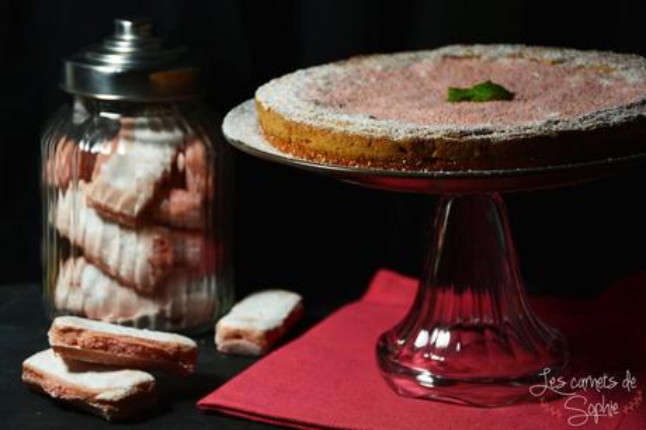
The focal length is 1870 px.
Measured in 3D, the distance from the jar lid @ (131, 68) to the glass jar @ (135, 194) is 7.5 cm.
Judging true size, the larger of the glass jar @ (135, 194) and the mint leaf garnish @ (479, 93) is the glass jar.
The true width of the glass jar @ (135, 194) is 11.1 cm.
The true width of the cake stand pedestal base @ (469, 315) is 10.4 cm.
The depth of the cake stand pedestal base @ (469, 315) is 108.7 cm.
